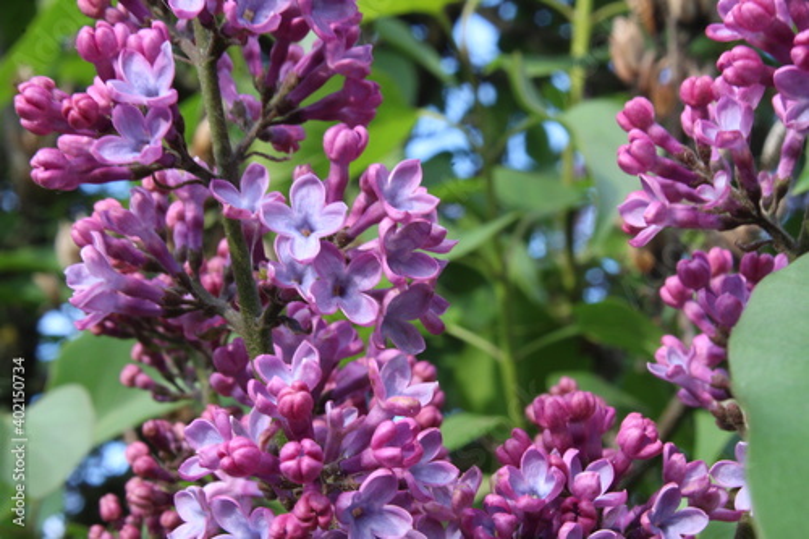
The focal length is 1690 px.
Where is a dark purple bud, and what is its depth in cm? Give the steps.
Location: (41, 106)
Edge pixels: (29, 80), (52, 131)
Span in pixels = sqrt((52 - 29)^2 + (131 - 80)^2) = 56 px
True span ≈ 1.0 cm
Distance from the camera = focal length * true span / span in pixels = 1690 * 1.0 / 56 = 30.2 cm
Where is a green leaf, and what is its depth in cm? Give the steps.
Location: (601, 156)
Edge pixels: (591, 99), (609, 230)
Span in pixels = sqrt((609 - 591)^2 + (230 - 99)^2) = 132 px
True span ≈ 3.7 cm
Distance from the camera = focal length * true span / span in pixels = 1690 * 3.7 / 132 = 47.4 cm
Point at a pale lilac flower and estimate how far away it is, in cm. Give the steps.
Location: (304, 217)
Edge pixels: (290, 253), (324, 186)
Span in pixels = sqrt((324 - 290)^2 + (253 - 186)^2) = 75 px
True span ≈ 1.3 cm
Distance from the camera = focal length * true span / span in pixels = 1690 * 1.3 / 75 = 29.3 cm
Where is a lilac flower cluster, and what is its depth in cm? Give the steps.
Location: (711, 318)
Edge pixels: (683, 402), (728, 251)
Span in pixels = sqrt((728 - 683)^2 + (402 - 251)^2) = 158 px
True span ≈ 3.1 cm
Distance from the camera = focal length * true span / span in pixels = 1690 * 3.1 / 158 = 33.2 cm
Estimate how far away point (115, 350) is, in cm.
49.2
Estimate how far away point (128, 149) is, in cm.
30.2
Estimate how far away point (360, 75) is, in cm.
32.2
